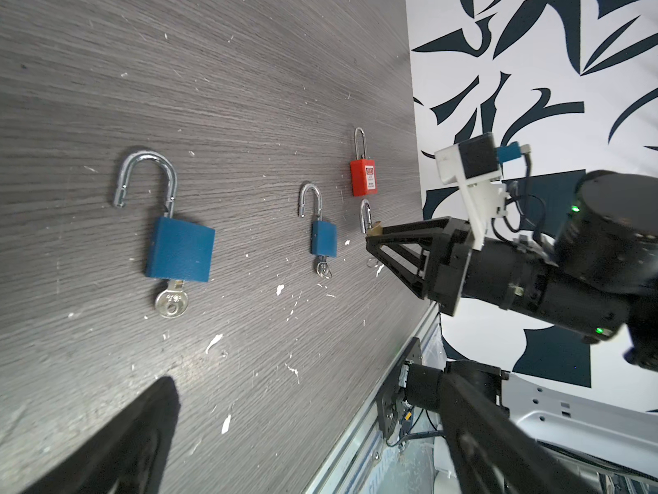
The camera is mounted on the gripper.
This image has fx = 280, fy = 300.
Q1. how far should the hand go to the side and up or down to be in front of the red padlock
A1. 3.2 inches right, then 0.0 inches up

Q2. If the end effector wanted to touch the round black motor housing near <623, 239>, how should it shift along each of its own axes?
A2. 7.7 inches right, then 0.4 inches up, then 3.3 inches forward

